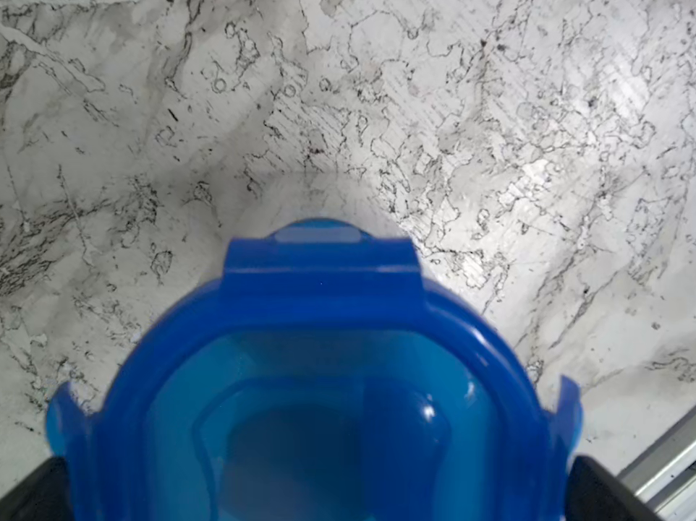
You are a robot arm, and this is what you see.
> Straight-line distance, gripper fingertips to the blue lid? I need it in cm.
1.8 cm.
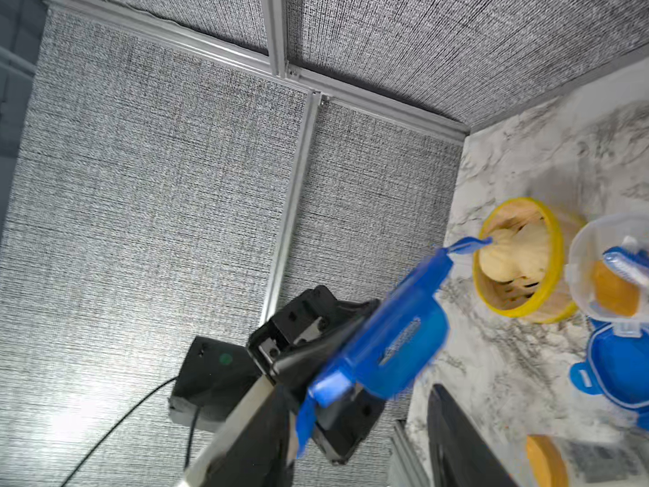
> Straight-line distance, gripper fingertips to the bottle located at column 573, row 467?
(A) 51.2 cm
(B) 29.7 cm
B
